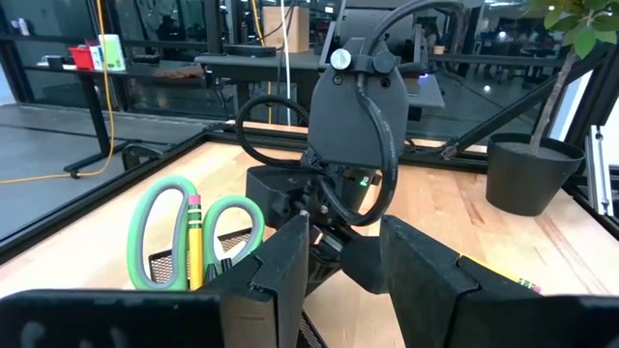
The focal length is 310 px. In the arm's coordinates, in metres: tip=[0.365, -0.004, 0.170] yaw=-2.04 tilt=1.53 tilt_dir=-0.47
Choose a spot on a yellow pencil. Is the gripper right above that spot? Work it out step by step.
Yellow pencil: pixel (194, 241)
Spot straight below the gripper: below the picture
Offset right in the picture ≈ -0.075 m
Offset up in the picture ≈ 0.059 m
Picture right, in the arm's axes = (cos(yaw), sin(yaw)) = (cos(-2.04), sin(-2.04)) = (-0.452, -0.892)
Picture up, in the arm's axes = (-sin(yaw), cos(yaw)) = (0.892, -0.452)
Move = offset right * picture right + offset up * picture up = -0.075 * (-0.452, -0.892) + 0.059 * (0.892, -0.452) = (0.087, 0.040) m
New position = tip + move = (0.365, -0.004) + (0.087, 0.040) = (0.452, 0.036) m
Distance to move = sqrt(0.087^2 + 0.040^2) = 0.096 m
Lined up (within 0.02 m)? 0.096 >= 0.02, so no
